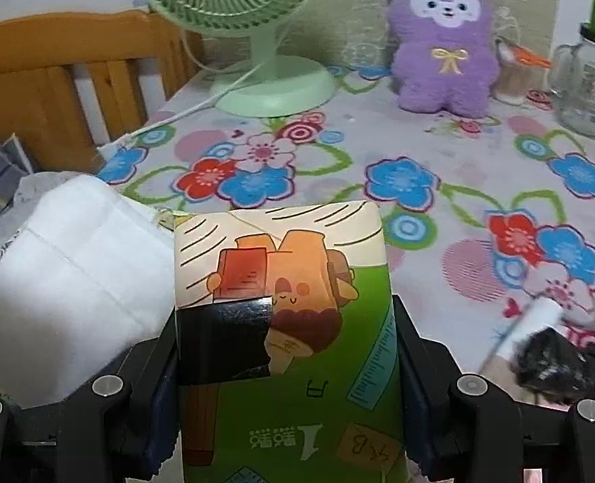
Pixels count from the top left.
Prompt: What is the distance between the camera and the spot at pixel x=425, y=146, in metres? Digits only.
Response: 0.438

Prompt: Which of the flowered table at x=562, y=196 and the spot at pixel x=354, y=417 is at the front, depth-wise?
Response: spot at pixel x=354, y=417

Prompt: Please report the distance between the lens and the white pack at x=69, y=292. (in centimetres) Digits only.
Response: 12.8

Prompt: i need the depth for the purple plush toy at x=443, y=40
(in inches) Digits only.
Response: 17.3

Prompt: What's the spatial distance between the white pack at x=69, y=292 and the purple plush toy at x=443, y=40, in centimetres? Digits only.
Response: 48.0

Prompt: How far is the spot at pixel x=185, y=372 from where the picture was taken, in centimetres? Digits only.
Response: 8.8

